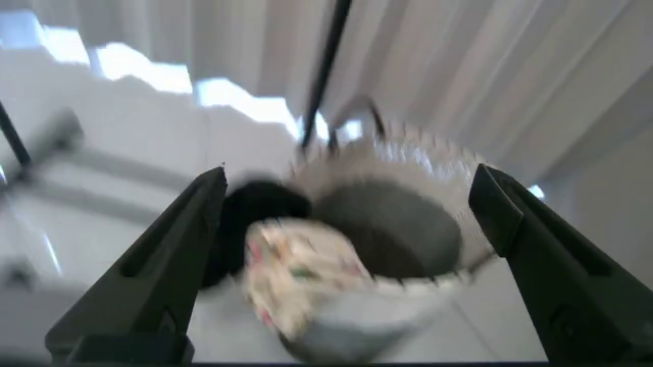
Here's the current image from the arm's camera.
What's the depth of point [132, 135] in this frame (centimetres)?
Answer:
107.7cm
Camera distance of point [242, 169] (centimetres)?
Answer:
111.3cm
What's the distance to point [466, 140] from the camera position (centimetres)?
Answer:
125.0cm
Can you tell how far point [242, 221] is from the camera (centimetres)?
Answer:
41.8cm
